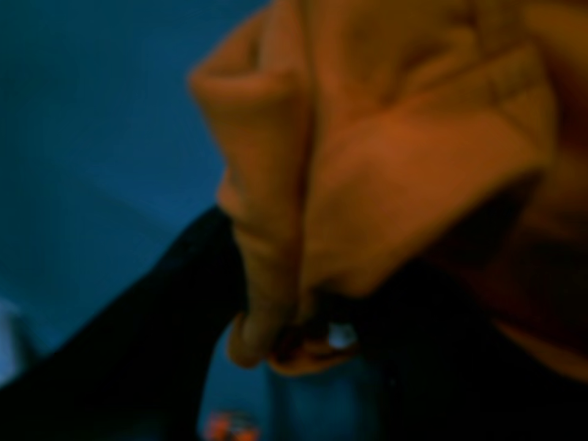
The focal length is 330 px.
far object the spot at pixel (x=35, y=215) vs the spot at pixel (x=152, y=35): The spot at pixel (x=35, y=215)
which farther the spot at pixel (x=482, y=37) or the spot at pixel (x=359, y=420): The spot at pixel (x=359, y=420)
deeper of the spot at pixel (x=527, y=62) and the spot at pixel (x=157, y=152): The spot at pixel (x=157, y=152)
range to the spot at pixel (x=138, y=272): 0.20 metres
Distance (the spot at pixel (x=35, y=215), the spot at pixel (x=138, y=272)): 0.08 metres
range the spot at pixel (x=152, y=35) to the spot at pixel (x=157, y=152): 0.05 metres
